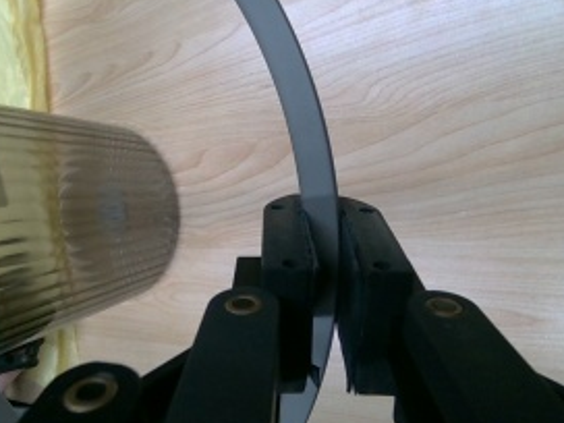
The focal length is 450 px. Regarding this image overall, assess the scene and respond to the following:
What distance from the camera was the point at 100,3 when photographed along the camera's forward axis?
1.418ft

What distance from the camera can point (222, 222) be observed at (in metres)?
0.39

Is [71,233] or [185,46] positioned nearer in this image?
[71,233]

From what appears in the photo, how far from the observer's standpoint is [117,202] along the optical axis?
0.35 metres

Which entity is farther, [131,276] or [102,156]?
[131,276]

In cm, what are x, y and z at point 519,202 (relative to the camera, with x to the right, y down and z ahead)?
(14.7, -0.6, 27.9)

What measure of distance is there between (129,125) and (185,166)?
0.258 feet

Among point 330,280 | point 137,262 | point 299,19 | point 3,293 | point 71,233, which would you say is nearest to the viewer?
point 330,280

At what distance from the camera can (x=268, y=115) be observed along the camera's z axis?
1.171 ft

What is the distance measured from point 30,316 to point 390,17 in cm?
31.6

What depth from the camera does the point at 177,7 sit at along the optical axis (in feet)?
1.28

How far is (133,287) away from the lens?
39.1 cm

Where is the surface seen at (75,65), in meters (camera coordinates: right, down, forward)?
(-0.212, -0.150, 0.457)

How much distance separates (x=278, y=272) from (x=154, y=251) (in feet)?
1.09

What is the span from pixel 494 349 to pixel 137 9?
1.433ft

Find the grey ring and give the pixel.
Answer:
(297, 142)

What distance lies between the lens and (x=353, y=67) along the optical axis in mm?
321

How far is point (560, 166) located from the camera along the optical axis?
268 mm
